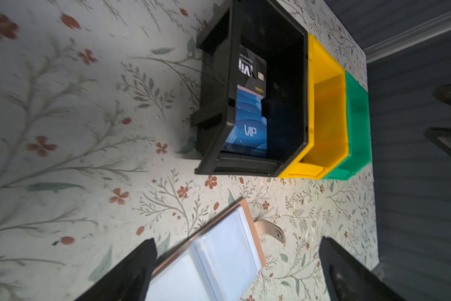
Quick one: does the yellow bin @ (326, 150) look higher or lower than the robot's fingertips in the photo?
Higher.
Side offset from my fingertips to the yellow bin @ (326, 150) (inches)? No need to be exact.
Right 6 in.
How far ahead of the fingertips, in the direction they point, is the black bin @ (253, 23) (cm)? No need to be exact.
Around 18 cm.
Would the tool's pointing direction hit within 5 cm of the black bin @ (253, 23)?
No.
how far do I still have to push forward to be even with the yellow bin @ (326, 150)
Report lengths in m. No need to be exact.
Around 0.20 m.
